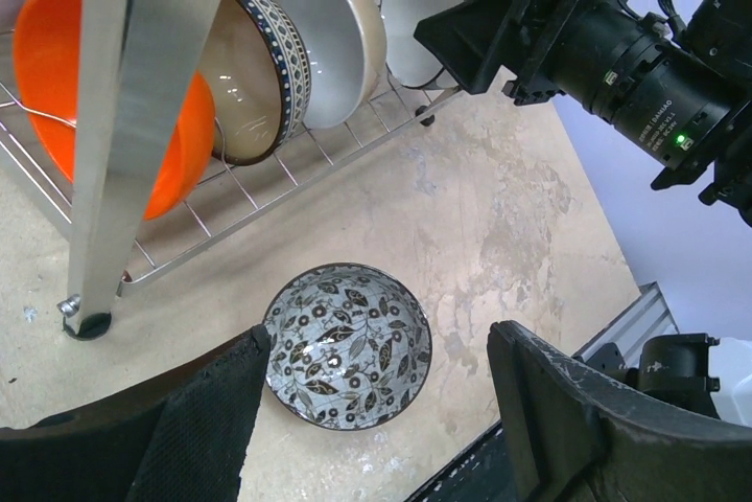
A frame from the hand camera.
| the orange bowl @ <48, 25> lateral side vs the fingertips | Left. |
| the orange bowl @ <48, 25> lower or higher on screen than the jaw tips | Higher. |
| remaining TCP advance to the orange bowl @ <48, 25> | 6 in. |
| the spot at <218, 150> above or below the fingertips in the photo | Above. |
